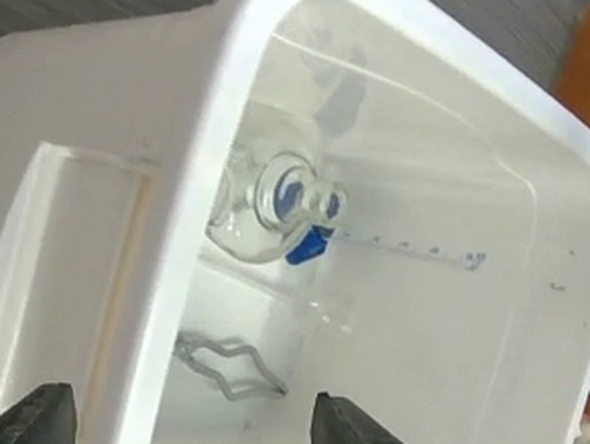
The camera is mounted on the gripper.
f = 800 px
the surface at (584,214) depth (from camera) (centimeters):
45.0
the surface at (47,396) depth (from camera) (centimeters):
13.0
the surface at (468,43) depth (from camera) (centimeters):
28.9
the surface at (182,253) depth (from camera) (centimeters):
20.1
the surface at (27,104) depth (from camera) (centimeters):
28.8
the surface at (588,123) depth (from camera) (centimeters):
73.1
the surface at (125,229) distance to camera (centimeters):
21.7
